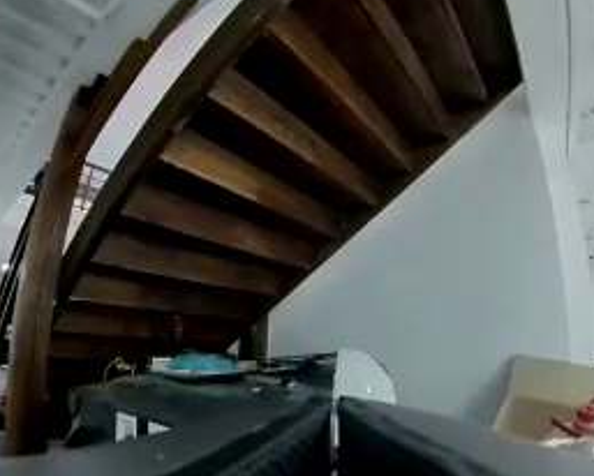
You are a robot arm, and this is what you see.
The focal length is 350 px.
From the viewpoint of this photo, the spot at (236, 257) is 188.0 cm away.
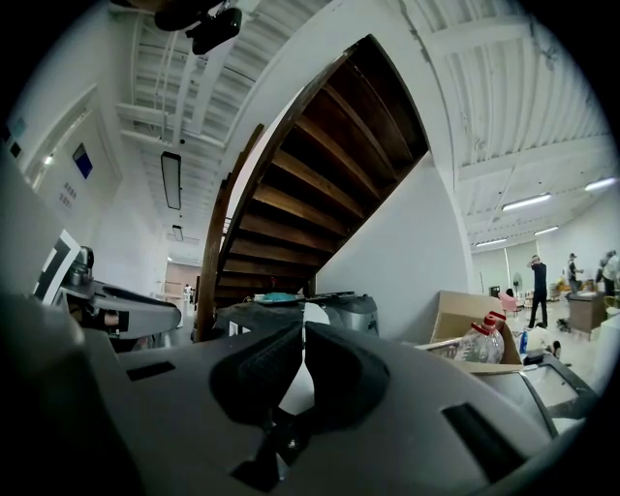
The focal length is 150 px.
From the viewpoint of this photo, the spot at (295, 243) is 146.8 cm away.
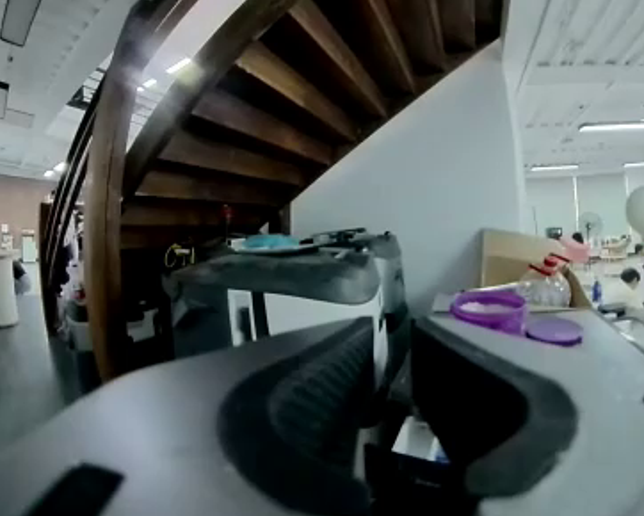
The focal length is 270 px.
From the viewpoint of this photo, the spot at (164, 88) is 119.3 cm away.
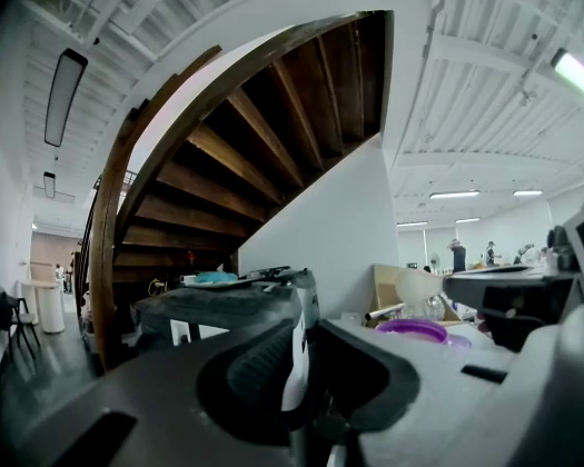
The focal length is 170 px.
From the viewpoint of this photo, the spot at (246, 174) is 115.1 cm away.
